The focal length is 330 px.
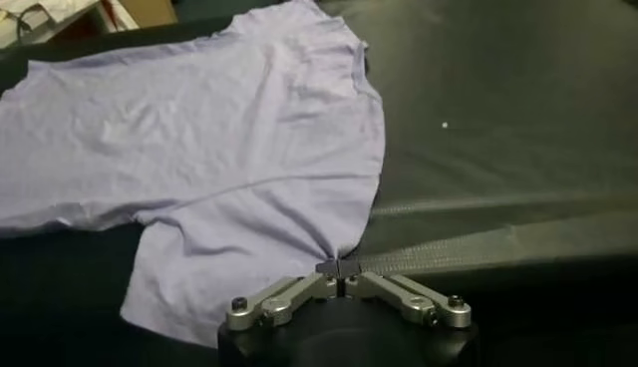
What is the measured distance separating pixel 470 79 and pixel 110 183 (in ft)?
1.414

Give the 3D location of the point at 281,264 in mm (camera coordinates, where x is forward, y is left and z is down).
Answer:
(255, 30, 59)

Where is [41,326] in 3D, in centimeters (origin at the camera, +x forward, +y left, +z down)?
(25.4, 21.8, 10.7)

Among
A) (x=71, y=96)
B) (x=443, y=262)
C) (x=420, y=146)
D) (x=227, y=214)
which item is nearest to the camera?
(x=443, y=262)

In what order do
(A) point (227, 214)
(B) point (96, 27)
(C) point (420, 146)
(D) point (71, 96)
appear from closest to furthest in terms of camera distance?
(A) point (227, 214)
(C) point (420, 146)
(D) point (71, 96)
(B) point (96, 27)

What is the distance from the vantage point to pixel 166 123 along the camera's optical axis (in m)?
0.415

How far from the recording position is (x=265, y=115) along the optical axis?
0.398 m

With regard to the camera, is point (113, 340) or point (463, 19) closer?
point (113, 340)

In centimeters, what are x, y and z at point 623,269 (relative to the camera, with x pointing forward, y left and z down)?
(22.9, -21.3, 5.7)

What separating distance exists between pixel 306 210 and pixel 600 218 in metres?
0.233

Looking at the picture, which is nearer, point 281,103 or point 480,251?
point 480,251

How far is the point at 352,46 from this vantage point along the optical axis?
18.95 inches

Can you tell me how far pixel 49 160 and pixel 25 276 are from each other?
0.549 ft

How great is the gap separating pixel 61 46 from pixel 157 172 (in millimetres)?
531

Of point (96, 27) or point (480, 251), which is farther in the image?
point (96, 27)

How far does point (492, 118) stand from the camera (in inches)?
13.82

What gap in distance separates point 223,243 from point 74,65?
21.01 inches

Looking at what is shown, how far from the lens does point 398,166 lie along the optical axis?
12.53 inches

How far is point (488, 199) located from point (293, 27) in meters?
0.454

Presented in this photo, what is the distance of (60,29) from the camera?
91.8cm

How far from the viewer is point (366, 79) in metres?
0.431

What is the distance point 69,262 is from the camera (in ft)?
0.931

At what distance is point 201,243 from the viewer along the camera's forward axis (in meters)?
0.271
